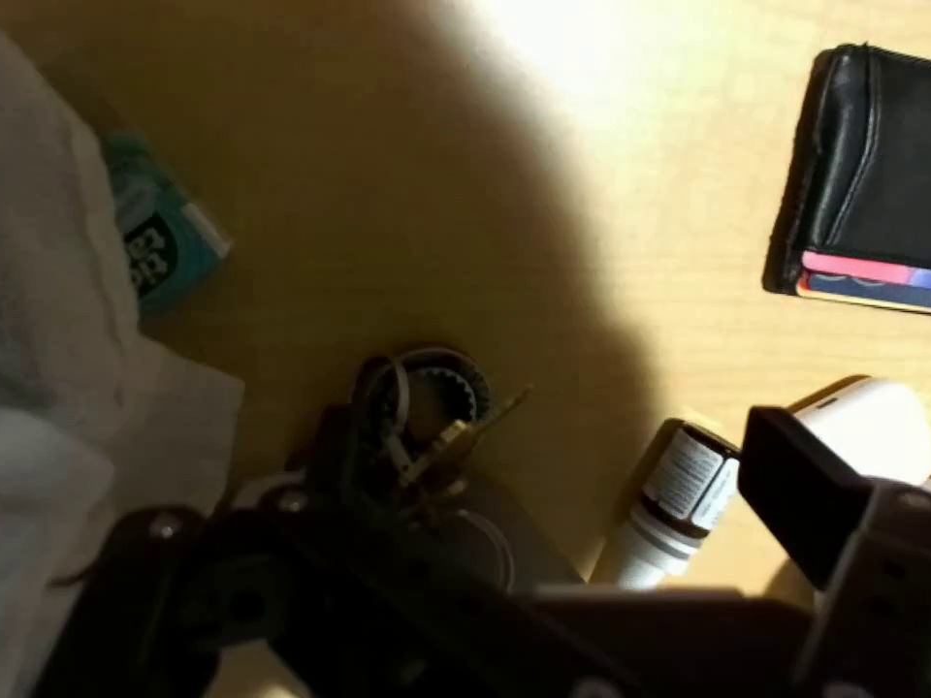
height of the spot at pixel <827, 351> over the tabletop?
approximately 0.00 m
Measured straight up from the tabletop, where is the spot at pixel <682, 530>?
approximately 0.02 m
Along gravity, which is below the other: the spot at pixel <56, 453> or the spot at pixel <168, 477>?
the spot at pixel <168, 477>
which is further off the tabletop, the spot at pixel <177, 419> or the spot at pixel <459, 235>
the spot at pixel <177, 419>
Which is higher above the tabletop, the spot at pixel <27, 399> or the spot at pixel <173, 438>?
the spot at pixel <27, 399>
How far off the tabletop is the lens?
approximately 0.23 m
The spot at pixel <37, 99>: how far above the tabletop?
approximately 0.09 m
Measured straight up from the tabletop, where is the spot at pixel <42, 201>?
approximately 0.09 m
